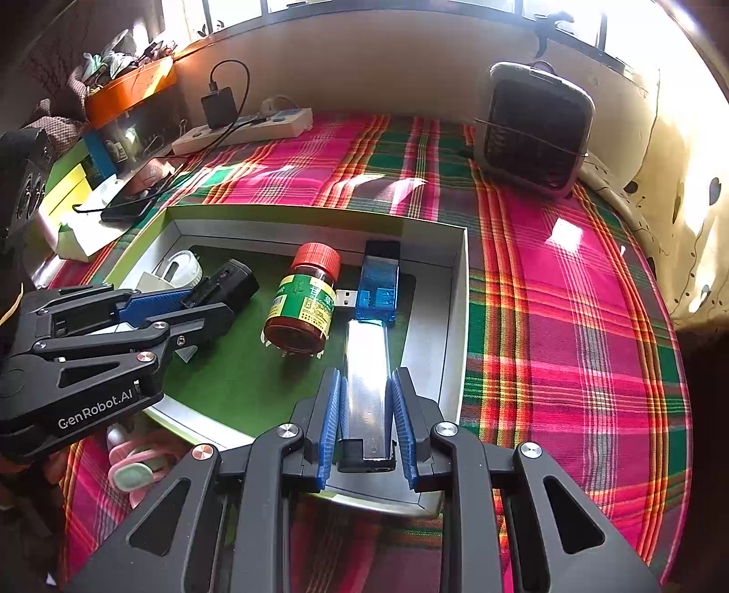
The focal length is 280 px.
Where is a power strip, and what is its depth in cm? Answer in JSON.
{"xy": [287, 124], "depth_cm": 32.1}
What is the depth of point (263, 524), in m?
0.045
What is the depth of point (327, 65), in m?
0.335
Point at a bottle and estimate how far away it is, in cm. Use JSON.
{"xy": [300, 315], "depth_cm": 12.7}
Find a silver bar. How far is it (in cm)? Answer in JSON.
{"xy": [365, 408], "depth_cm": 11.1}
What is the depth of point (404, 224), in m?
0.160
